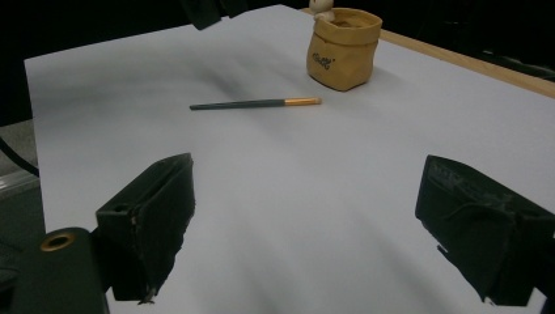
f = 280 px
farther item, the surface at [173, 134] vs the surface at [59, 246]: surface at [173, 134]
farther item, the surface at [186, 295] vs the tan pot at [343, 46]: tan pot at [343, 46]
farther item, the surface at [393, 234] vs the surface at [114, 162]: surface at [114, 162]
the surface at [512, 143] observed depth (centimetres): 27.2
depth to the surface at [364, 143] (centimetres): 28.0
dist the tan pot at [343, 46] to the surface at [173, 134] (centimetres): 21.1
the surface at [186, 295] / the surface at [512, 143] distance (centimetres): 31.6
